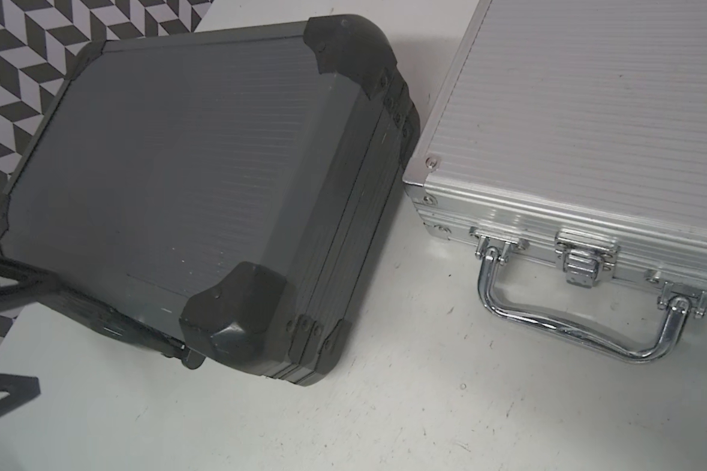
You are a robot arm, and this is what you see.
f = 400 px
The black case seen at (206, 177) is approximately 21.4 cm in width.
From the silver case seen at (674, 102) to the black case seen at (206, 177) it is 24.2 cm.
